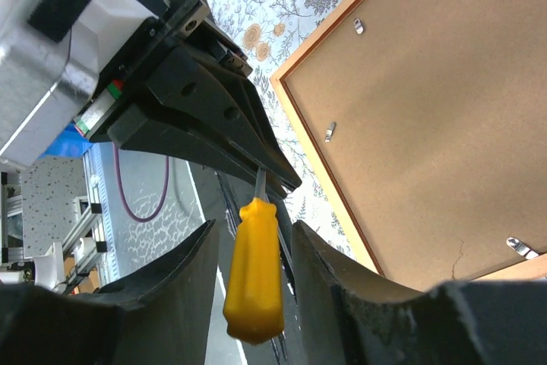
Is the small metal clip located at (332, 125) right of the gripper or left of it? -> Right.
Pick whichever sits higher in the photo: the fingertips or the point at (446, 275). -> The fingertips.
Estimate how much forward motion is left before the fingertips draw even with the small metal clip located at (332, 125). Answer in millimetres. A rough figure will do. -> 221 mm.
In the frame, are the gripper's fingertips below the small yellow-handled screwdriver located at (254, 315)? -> No.
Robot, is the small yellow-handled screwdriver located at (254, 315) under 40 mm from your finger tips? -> No.
